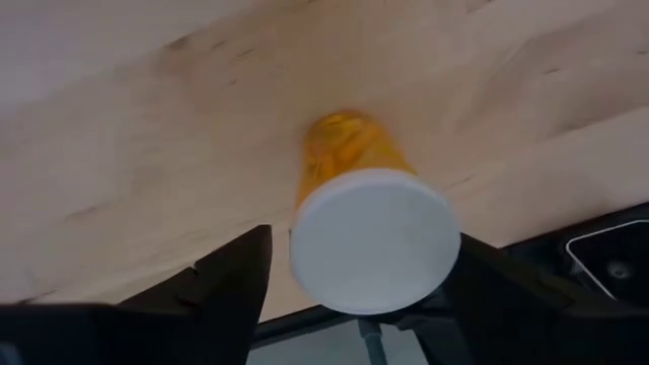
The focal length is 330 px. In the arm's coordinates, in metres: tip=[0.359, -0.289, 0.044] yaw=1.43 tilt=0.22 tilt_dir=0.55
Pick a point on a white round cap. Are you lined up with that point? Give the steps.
White round cap: at (373, 238)
Going straight down, the gripper lands at: (357, 242)
Error right in the image ≈ -0.001 m
Error up in the image ≈ 0.016 m
Image right, in the arm's axes = (cos(yaw), sin(yaw)) = (cos(1.43), sin(1.43)) = (0.140, 0.990)
Image up, in the arm's axes = (-sin(yaw), cos(yaw)) = (-0.990, 0.140)
Move = error right * image right + error up * image up = -0.001 * (0.140, 0.990) + 0.016 * (-0.990, 0.140) = (-0.016, 0.001) m
Goal = tip + move = (0.359, -0.289) + (-0.016, 0.001) = (0.343, -0.288) m
Distance to move = sqrt((-0.016)^2 + 0.001^2) = 0.016 m
Lined up (within 0.02 m)? 0.016 < 0.02, so yes
